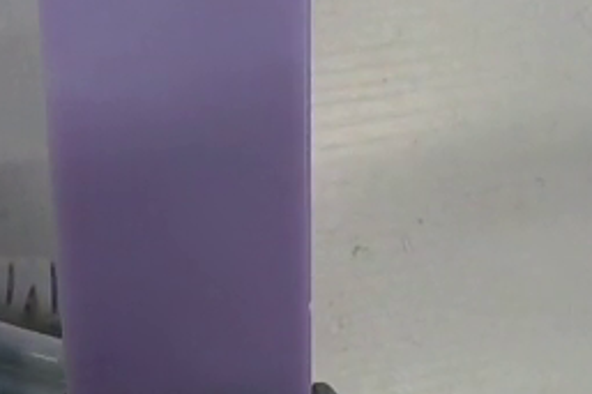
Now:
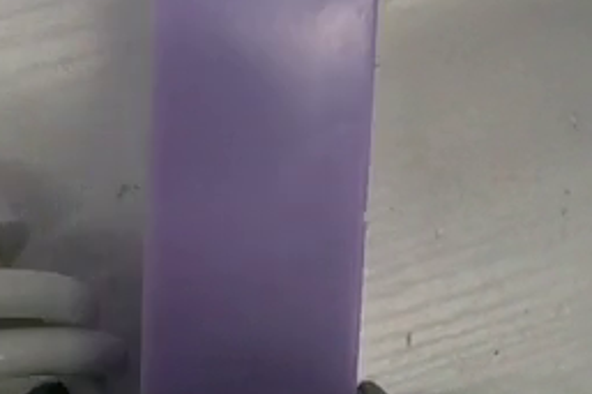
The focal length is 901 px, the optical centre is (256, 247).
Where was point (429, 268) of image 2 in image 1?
[560, 337]
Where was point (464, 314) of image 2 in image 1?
[582, 376]
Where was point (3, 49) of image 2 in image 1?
hidden
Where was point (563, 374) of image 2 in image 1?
out of view
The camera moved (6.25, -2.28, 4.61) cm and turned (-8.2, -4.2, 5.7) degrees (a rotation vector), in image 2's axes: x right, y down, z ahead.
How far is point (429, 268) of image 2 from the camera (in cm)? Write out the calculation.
Match in image 1: (560, 337)
Lens distortion: small
With the camera's turn undone = (560, 337) rotated by (8.2, 4.2, -5.7) degrees = (636, 174)
Shift in x = 636 - 429 = 207 px
Pixels from centre = 636 - 256 = 380 px
Depth = (focal length · move right - pixels from centre · move ahead) / shift = (901 · 6.25 - 380 · 4.61) / 207 = (5631.25 - 1751.8) / 207 = 3879.45 / 207 = 18.7 cm
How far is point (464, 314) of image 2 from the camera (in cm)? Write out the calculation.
Match in image 1: (582, 376)
Lens distortion: small
With the camera's turn undone = (582, 376) rotated by (8.2, 4.2, -5.7) degrees = (661, 211)
Shift in x = 661 - 464 = 197 px
Pixels from centre = 661 - 256 = 405 px
Depth = (focal length · move right - pixels from centre · move ahead) / shift = (901 · 6.25 - 405 · 4.61) / 197 = (5631.25 - 1867.05) / 197 = 3764.2 / 197 = 19.1 cm
